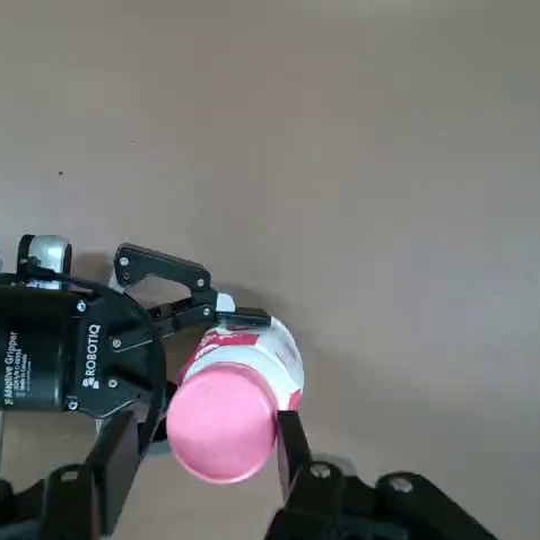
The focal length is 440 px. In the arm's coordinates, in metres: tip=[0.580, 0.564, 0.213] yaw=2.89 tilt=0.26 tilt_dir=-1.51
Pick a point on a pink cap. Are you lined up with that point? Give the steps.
Pink cap: at (221, 412)
Going straight down, the gripper lands at: (209, 423)
Offset right in the picture ≈ 0.004 m
Offset up in the picture ≈ 0.004 m
Picture right, in the arm's axes = (cos(yaw), sin(yaw)) = (cos(2.89), sin(2.89)) = (-0.969, 0.249)
Picture up, in the arm's axes = (-sin(yaw), cos(yaw)) = (-0.249, -0.969)
Move = offset right × picture right + offset up × picture up = 0.004 × (-0.969, 0.249) + 0.004 × (-0.249, -0.969) = (-0.005, -0.003) m
New position = tip + move = (0.580, 0.564) + (-0.005, -0.003) = (0.575, 0.561) m
Distance to move = √((-0.005)² + (-0.003)²) = 0.006 m
Lined up (within 0.02 m)? 0.006 < 0.02, so yes
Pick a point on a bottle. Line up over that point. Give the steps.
Bottle: at (242, 375)
Going straight down, the gripper lands at: (209, 423)
Offset right in the picture ≈ 0.012 m
Offset up in the picture ≈ 0.018 m
Picture right, in the arm's axes = (cos(yaw), sin(yaw)) = (cos(2.89), sin(2.89)) = (-0.969, 0.249)
Picture up, in the arm's axes = (-sin(yaw), cos(yaw)) = (-0.249, -0.969)
Move = offset right × picture right + offset up × picture up = 0.012 × (-0.969, 0.249) + 0.018 × (-0.249, -0.969) = (-0.016, -0.014) m
New position = tip + move = (0.580, 0.564) + (-0.016, -0.014) = (0.564, 0.550) m
Distance to move = √((-0.016)² + (-0.014)²) = 0.021 m
Lined up to begin with (within 0.02 m)? 0.021 ≥ 0.02, so no
